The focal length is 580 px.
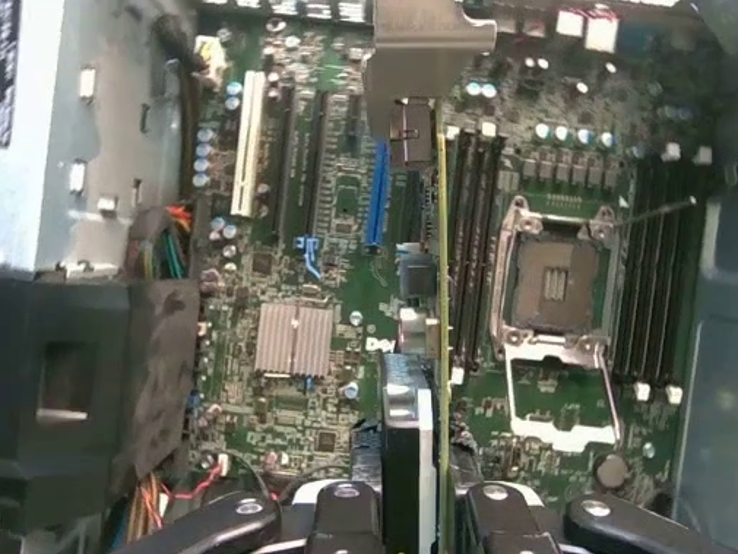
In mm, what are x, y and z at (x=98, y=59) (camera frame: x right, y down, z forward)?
(-115, -92, 244)

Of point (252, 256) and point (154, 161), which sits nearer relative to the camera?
point (154, 161)

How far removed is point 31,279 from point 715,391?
13.89 inches

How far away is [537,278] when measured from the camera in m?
0.36

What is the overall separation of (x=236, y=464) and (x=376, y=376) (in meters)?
0.10

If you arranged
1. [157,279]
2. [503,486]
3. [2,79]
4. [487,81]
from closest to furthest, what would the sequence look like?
[503,486] → [2,79] → [157,279] → [487,81]

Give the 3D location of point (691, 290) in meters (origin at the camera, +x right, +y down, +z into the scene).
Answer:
(0.205, 0.008, 0.358)

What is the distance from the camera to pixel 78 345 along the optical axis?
227mm

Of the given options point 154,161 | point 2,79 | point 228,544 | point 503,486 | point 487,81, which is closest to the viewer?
point 228,544

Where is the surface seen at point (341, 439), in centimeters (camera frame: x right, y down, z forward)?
(-1.7, 10.2, 36.2)

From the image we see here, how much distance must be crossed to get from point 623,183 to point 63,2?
1.023 ft

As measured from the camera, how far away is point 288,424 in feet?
1.18

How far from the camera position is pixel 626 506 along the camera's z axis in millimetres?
98

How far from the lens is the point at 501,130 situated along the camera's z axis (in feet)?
1.17

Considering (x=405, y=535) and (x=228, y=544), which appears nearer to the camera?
(x=228, y=544)

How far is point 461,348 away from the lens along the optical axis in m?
0.36

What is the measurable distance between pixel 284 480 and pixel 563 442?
0.560ft

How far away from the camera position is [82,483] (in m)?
0.24

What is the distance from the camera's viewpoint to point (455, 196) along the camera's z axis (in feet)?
1.16

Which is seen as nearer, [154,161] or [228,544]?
[228,544]

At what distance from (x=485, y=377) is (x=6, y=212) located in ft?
0.88

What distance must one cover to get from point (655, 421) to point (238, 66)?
0.34 meters

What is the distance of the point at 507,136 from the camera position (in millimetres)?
337
